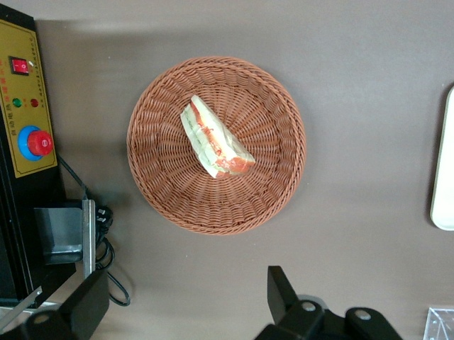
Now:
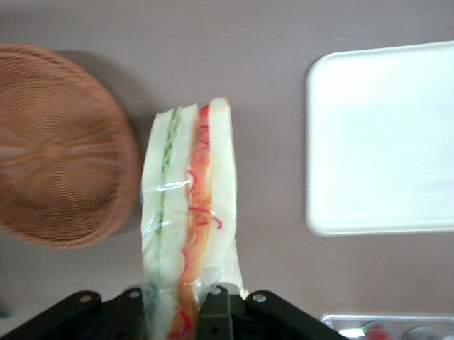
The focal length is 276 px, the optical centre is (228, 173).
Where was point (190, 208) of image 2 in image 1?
out of view
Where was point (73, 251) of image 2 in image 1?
[207, 240]
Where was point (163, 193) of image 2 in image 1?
out of view
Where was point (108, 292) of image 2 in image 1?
[230, 280]
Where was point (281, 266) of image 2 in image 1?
[397, 259]
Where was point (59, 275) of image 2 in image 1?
[187, 263]
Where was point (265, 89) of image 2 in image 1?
[408, 105]
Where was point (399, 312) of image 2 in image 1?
out of view
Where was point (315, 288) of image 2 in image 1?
[425, 281]
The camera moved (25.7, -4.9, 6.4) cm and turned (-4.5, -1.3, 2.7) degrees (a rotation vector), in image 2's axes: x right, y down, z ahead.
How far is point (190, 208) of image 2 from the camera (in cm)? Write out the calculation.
Same point in image 1: out of view, so can't triangulate
Depth ≈ 15.1 cm
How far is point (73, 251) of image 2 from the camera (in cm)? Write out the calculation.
Same point in image 1: (207, 240)
Lens distortion: small
Without the rotation = (207, 240) rotated by (4.5, 1.3, -2.7) degrees = (216, 218)
Parallax in x = 216 - 73 = 143 px
Pixels from centre = 216 - 228 = -12 px
Depth = (focal length × move right - pixels from centre × move ahead) / parallax = (276 × 25.7 - (-12) × 6.4) / 143 = (7093.2 - (-76.8)) / 143 = 7170 / 143 = 50.1 cm
